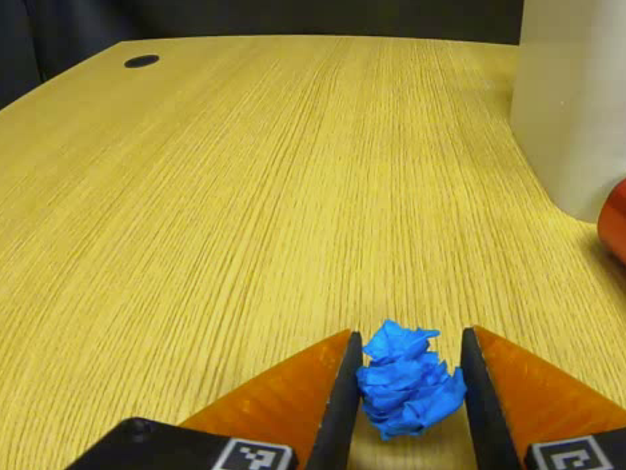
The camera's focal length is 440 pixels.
Report the depth value at the paper @ (407, 381). Measure in centimetres.
13cm

Report the depth value at pixel (116, 51). Measure in centimetres.
57cm

Report the depth value at pixel (349, 38). Measure in centimetres.
56cm

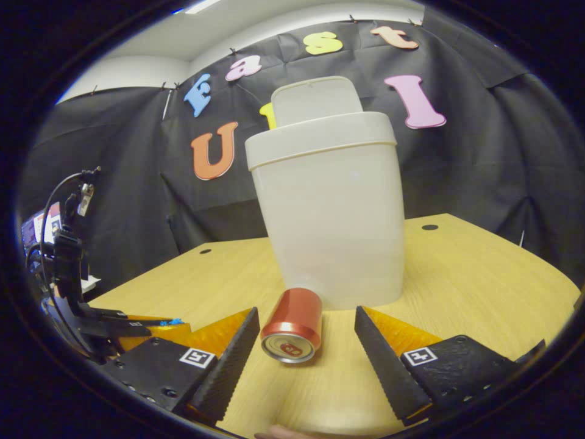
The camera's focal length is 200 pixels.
Report the depth value at the can @ (292, 332). Measure in centimetres.
16cm

Report the depth value at pixel (310, 175). Measure in centimetres.
23cm

Report the depth value at pixel (290, 111). Measure in centimetres.
38cm

